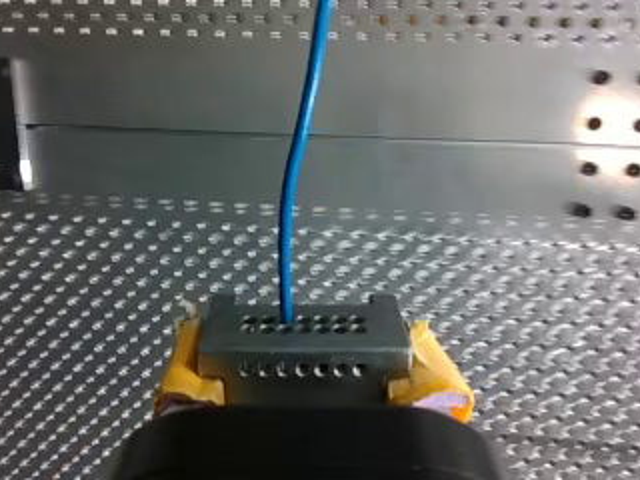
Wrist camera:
Camera distance of the point at column 577, row 285, in cm? A rough figure will do. Use a full sentence.
=> Seen from the camera, the point at column 577, row 285 lies at a depth of 45 centimeters.
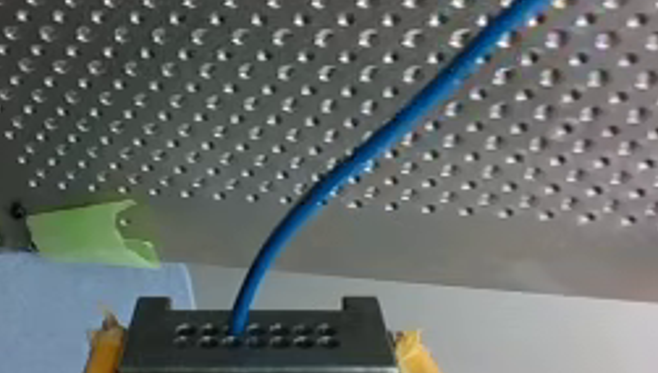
Camera distance of the point at column 211, row 130, in cm? A rough figure will do. Use a full sentence.
=> Seen from the camera, the point at column 211, row 130 lies at a depth of 42 centimeters.
